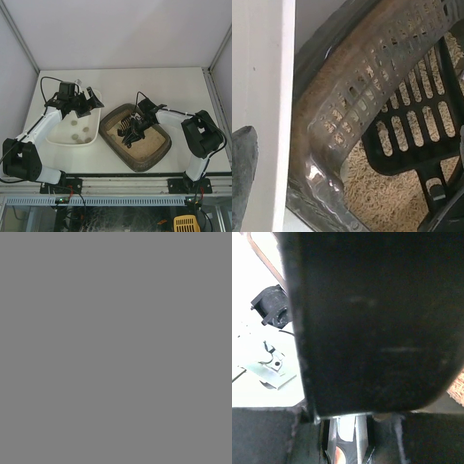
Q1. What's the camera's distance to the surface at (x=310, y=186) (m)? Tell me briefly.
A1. About 0.240 meters.

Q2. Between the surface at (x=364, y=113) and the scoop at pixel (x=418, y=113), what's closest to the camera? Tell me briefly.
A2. The closer one is the surface at (x=364, y=113).

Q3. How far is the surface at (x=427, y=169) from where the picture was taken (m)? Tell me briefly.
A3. It's 0.306 meters away.

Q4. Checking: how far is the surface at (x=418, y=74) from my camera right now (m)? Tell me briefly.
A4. 0.307 meters or so.

